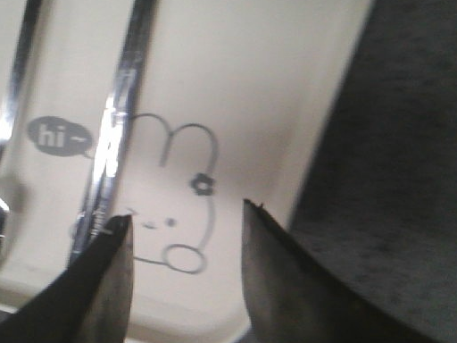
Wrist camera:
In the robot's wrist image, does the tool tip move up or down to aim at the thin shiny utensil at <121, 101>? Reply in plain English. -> In the picture, up.
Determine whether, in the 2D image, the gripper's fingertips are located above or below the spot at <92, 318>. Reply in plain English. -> The gripper's fingertips appear above the spot at <92, 318> in the 2D image.
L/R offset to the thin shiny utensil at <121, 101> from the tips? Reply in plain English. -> 3.1 centimetres to the left, approximately.
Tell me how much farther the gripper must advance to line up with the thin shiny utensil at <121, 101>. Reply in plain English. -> 9.6 centimetres from the fingertips.
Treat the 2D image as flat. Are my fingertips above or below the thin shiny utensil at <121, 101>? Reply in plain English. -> The fingertips appear below the thin shiny utensil at <121, 101> in the 2D image.
